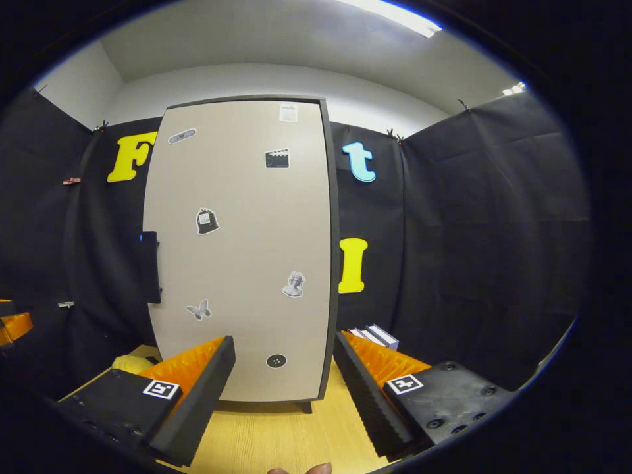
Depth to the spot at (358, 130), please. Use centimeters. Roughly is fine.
Close to 133 centimeters.
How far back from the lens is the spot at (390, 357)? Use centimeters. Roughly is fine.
Roughly 10 centimeters from the viewpoint.
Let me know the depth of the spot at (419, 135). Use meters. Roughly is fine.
Close to 1.19 meters.
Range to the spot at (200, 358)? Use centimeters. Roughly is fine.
Around 9 centimeters.
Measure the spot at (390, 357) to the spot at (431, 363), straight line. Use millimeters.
I get 1306 millimeters.
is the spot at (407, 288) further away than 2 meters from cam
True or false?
false
